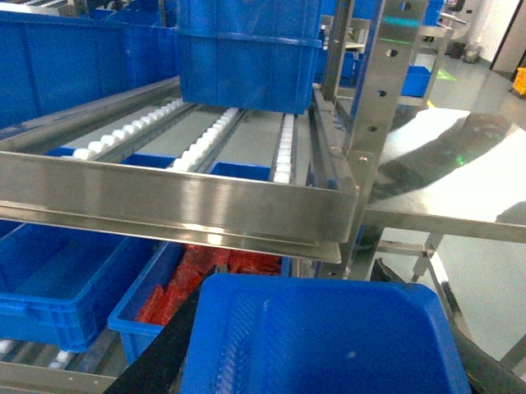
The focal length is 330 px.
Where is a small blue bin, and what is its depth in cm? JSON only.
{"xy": [329, 345], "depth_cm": 6.2}
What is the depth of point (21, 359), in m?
0.773
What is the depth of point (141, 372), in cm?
6.1
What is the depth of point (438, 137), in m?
0.888
